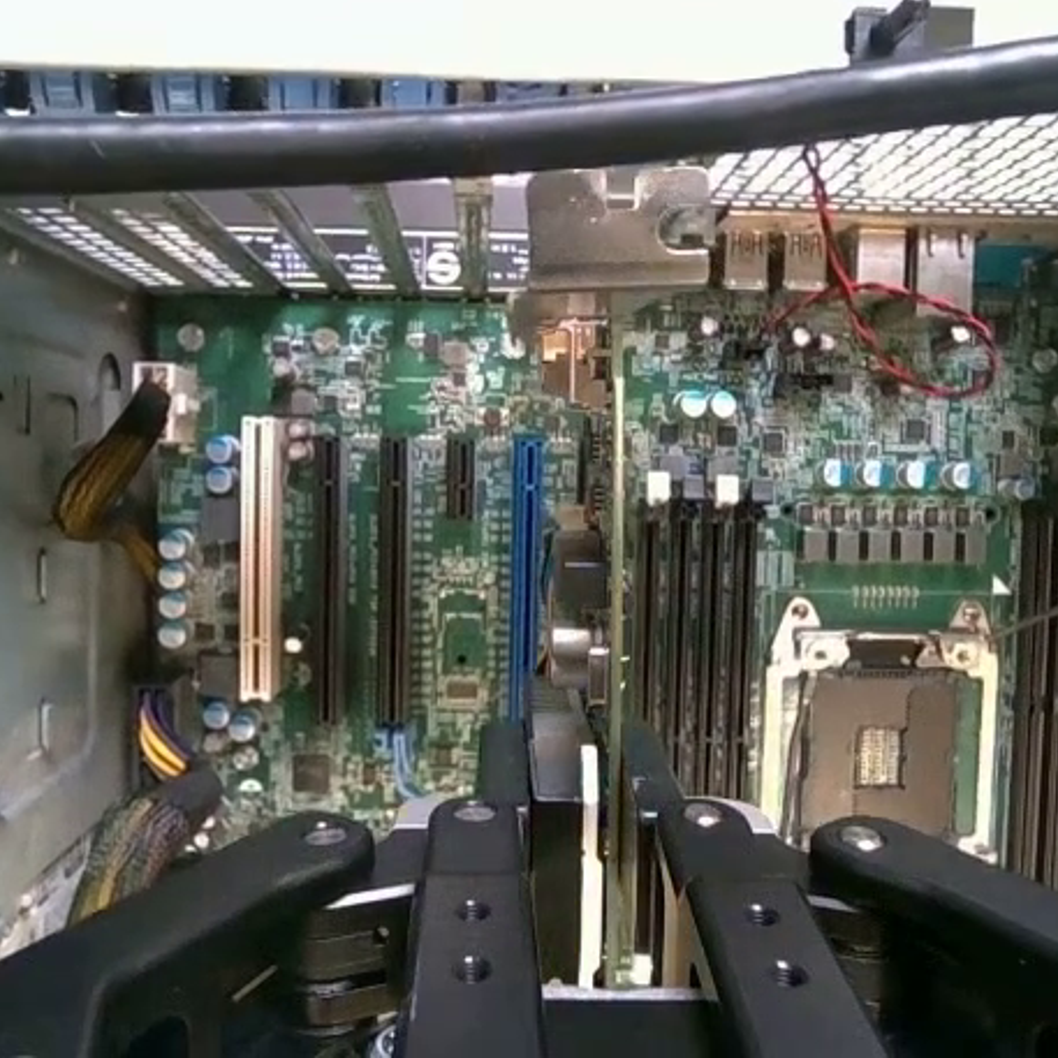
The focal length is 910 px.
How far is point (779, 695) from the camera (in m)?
0.29
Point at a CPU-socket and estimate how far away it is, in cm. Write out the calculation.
Location: (880, 737)
Edges: (762, 721), (996, 728)
Size in the image = √((996 - 762)² + (728 - 721)²) = 234 px
Physical size ≈ 7.7 cm
Distance = focal length · physical size / size in the image = 910 · 7.7 / 234 = 29.9 cm
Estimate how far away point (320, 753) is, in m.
0.29
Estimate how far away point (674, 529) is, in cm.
28.5
